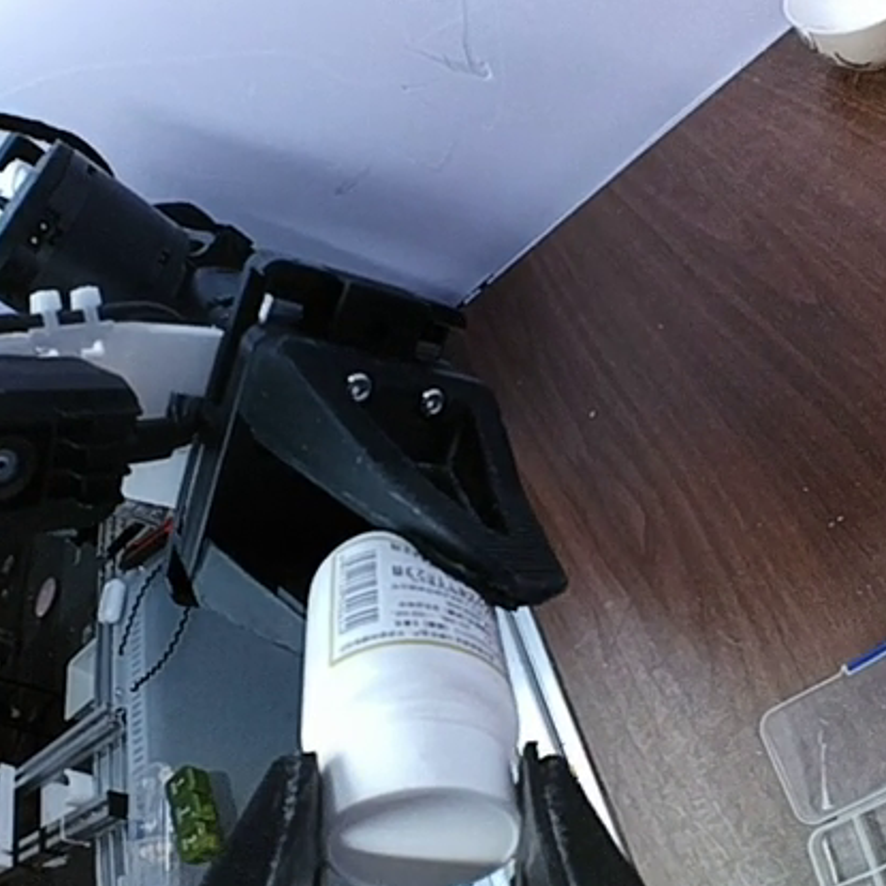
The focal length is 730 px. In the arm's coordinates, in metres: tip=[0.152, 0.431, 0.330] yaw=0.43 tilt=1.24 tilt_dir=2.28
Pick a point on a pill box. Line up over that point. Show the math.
Pill box: at (884, 756)
Going straight down, the gripper lands at: (420, 788)
Offset right in the picture ~ 0.040 m
Offset up in the picture ~ 0.029 m
Picture right, in the arm's axes = (cos(yaw), sin(yaw)) = (cos(0.43), sin(0.43)) = (0.909, 0.417)
Picture up, in the arm's axes = (-sin(yaw), cos(yaw)) = (-0.417, 0.909)
Move = offset right * picture right + offset up * picture up = 0.040 * (0.909, 0.417) + 0.029 * (-0.417, 0.909) = (0.024, 0.043) m
Target = tip + move = (0.152, 0.431) + (0.024, 0.043) = (0.176, 0.474) m
Length of the move = sqrt(0.024**2 + 0.043**2) = 0.049 m
Lined up before the move (within 0.02 m)? 0.049 >= 0.02, so no
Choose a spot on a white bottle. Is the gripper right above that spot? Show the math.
White bottle: at (410, 709)
Going straight down, the gripper lands at: (420, 788)
Offset right in the picture ~ 0.006 m
Offset up in the picture ~ 0.009 m
Picture right, in the arm's axes = (cos(yaw), sin(yaw)) = (cos(0.43), sin(0.43)) = (0.909, 0.417)
Picture up, in the arm's axes = (-sin(yaw), cos(yaw)) = (-0.417, 0.909)
Move = offset right * picture right + offset up * picture up = 0.006 * (0.909, 0.417) + 0.009 * (-0.417, 0.909) = (0.002, 0.011) m
Target = tip + move = (0.152, 0.431) + (0.002, 0.011) = (0.154, 0.442) m
Length of the move = sqrt(0.002**2 + 0.011**2) = 0.011 m
Lined up (within 0.02 m)? 0.011 < 0.02, so yes
